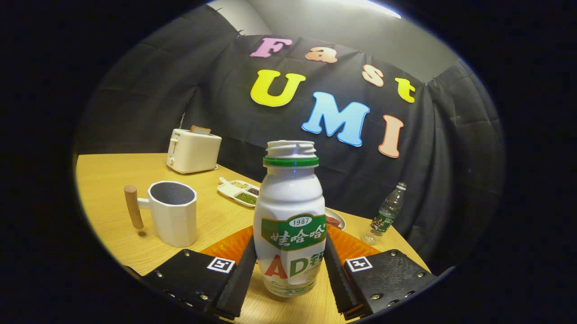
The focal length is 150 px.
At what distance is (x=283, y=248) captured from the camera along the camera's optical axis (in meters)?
0.082

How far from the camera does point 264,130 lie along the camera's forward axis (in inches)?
31.45

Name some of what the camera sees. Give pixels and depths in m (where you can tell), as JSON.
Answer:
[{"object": "cup", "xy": [173, 213], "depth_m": 0.126}, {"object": "counter", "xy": [112, 180]}, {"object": "bottle", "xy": [290, 216], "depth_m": 0.080}, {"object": "orange coaster", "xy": [230, 245], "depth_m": 0.093}]

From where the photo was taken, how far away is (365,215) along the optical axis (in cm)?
75.3

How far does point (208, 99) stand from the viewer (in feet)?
2.743

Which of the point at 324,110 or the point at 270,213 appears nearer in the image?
the point at 270,213

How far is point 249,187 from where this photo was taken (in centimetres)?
50.4

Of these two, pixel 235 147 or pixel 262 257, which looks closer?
pixel 262 257

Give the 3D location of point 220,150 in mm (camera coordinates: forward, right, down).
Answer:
(834, -439, -120)

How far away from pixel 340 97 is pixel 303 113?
0.843 ft

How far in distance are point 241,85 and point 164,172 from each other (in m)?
0.788

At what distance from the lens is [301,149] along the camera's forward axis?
0.088 m

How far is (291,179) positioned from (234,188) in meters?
0.413

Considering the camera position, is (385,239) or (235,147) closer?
(385,239)

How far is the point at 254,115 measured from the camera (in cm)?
80.3

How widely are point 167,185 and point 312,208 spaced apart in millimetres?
226

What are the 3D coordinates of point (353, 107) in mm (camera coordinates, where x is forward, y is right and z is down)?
(737, 358, -403)

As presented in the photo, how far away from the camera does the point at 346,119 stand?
74.5cm
